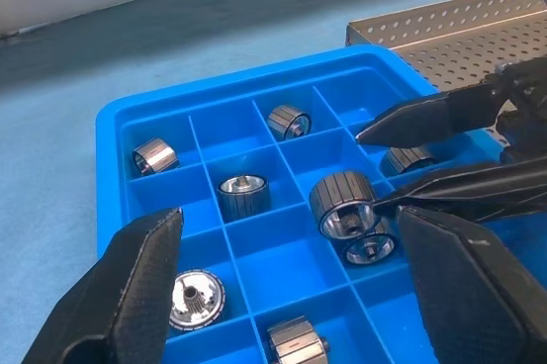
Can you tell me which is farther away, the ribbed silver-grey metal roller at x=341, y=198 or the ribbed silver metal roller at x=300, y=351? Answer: the ribbed silver-grey metal roller
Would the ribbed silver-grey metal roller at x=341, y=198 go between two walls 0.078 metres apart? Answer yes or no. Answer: Yes.
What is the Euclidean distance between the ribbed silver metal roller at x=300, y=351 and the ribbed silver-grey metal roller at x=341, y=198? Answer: They're about 0.077 metres apart.
